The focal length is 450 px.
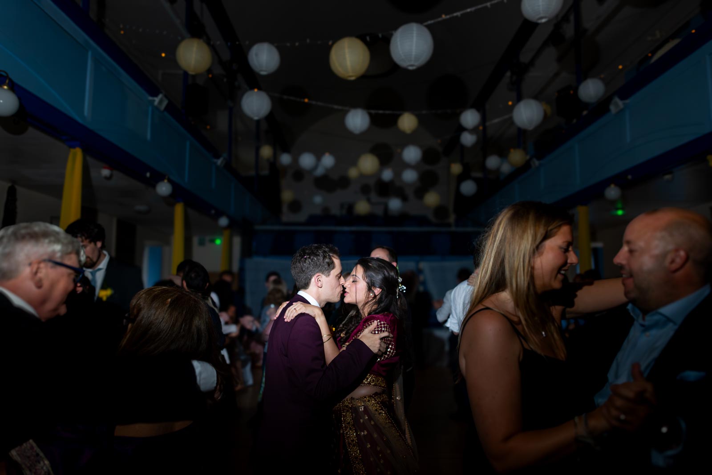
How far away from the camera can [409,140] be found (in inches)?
582

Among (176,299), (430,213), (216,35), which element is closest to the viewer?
(176,299)

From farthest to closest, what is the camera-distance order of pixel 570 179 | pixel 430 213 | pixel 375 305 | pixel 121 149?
pixel 430 213 > pixel 570 179 > pixel 121 149 > pixel 375 305

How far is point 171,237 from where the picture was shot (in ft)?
39.7

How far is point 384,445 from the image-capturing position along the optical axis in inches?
84.0

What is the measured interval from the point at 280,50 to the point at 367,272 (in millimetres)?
8259

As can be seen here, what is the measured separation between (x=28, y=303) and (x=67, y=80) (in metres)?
3.29

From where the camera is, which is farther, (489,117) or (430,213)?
(430,213)

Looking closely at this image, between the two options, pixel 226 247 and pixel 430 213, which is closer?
pixel 226 247

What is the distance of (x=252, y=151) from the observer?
13211 mm

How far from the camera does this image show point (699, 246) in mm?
1002

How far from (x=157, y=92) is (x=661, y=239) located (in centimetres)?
558

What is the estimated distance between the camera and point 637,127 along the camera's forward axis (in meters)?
5.05

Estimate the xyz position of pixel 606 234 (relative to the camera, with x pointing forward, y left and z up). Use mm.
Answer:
(10094, -5611, 75)

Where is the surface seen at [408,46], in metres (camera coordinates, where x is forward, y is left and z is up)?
(4.91, -0.57, 2.09)

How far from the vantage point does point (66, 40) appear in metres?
3.73

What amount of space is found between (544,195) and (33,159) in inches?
282

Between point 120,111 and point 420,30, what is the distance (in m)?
3.28

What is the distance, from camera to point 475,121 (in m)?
8.06

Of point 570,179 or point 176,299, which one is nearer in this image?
point 176,299

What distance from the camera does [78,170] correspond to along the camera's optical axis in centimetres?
409

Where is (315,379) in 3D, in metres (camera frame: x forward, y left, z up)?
(1.79, 0.16, -0.57)

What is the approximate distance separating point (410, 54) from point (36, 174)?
4.79 meters
